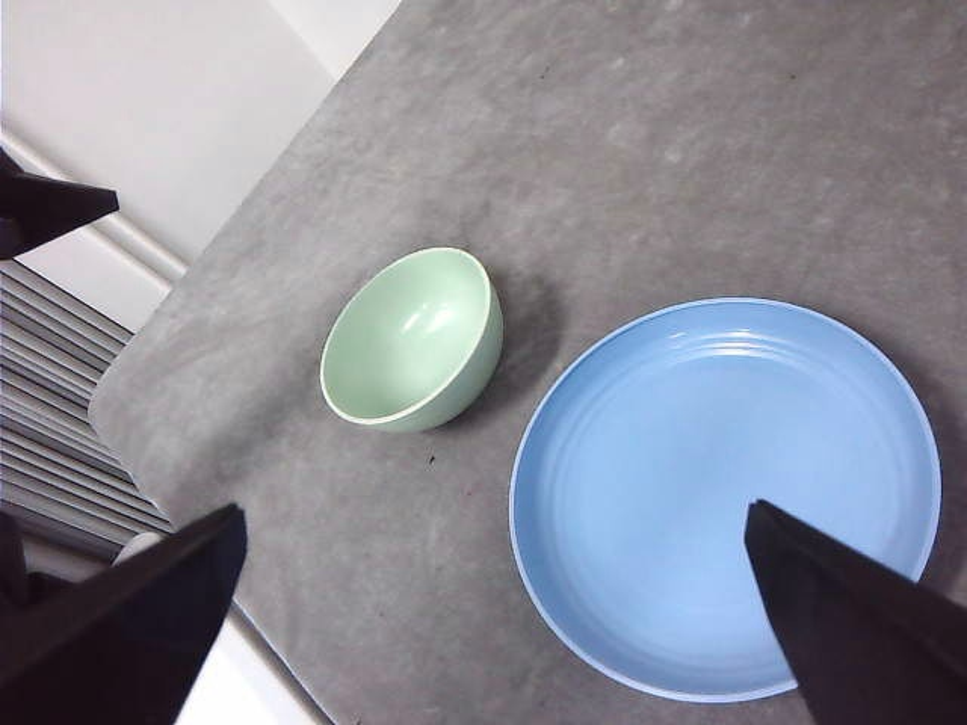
Relative to the gripper, the green bowl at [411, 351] is on the left.
The left-right offset of the blue plate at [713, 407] with respect to the end effector is 114 mm right.
In camera coordinates, the green bowl has a depth of 511 mm.
Looking through the camera, the blue plate is about 358 mm away.
